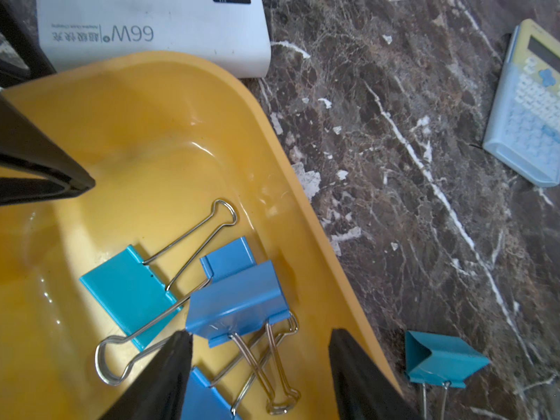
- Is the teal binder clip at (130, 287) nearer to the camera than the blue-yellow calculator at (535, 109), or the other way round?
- The nearer one is the teal binder clip.
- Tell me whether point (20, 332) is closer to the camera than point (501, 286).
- yes
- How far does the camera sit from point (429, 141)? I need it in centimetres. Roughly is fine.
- I'd say 24 centimeters.
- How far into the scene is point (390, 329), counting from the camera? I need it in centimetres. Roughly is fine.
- That's 20 centimeters.
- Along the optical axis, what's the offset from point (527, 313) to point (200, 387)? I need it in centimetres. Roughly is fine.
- I'd say -9 centimeters.
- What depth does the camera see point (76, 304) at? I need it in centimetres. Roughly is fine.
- It's roughly 13 centimeters from the lens.
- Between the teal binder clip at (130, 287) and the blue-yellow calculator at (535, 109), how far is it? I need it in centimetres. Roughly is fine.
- I get 39 centimeters.
